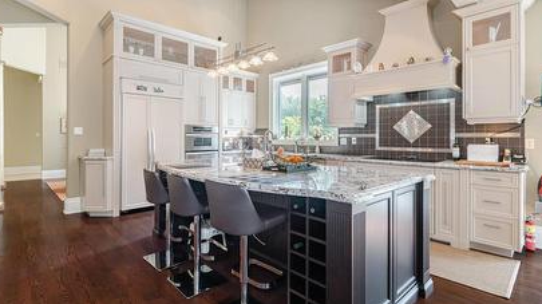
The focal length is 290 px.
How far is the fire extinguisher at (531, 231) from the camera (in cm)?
312.1
